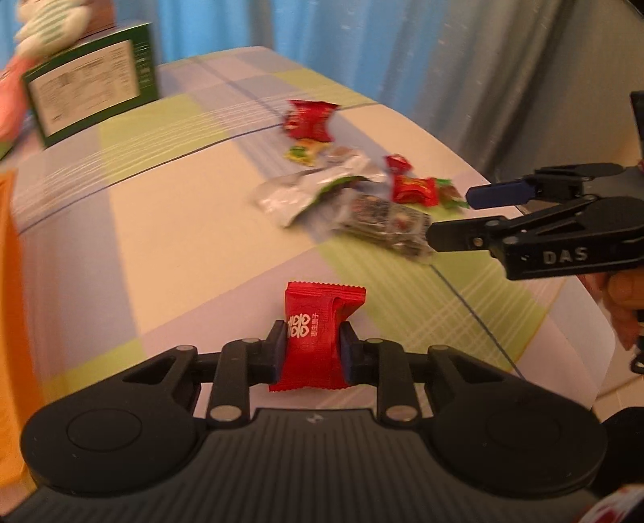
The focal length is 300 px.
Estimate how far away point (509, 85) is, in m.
0.854
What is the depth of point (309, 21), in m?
0.625
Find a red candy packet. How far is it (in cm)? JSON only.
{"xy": [317, 338], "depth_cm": 14.0}
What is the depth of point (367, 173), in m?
0.264
